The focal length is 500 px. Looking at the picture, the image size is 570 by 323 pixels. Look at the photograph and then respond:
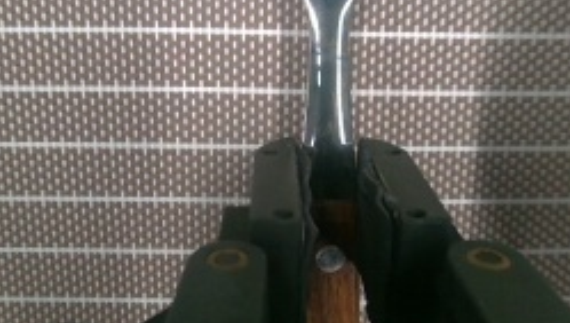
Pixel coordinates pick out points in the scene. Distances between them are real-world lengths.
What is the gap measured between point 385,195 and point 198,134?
1.98 inches

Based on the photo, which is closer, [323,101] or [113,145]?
[323,101]

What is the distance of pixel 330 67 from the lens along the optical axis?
0.299 ft

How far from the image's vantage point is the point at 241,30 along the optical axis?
108 mm

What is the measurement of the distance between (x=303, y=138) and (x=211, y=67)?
0.095 feet

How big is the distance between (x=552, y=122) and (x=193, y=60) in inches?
3.29

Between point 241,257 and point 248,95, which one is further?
point 248,95

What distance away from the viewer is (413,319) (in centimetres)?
7.9

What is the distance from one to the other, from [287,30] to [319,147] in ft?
0.101

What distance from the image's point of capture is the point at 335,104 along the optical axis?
9.1 cm

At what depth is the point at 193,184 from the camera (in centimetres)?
11.6

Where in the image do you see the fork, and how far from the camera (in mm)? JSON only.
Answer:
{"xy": [328, 12], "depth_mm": 87}

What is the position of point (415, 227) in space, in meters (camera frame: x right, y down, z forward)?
(0.019, 0.010, 0.074)

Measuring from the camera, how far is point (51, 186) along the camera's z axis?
4.54 inches

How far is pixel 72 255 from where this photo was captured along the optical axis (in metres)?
0.120

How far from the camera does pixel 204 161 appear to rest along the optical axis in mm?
115

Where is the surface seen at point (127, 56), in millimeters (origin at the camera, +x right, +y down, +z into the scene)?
(-35, -23, 108)
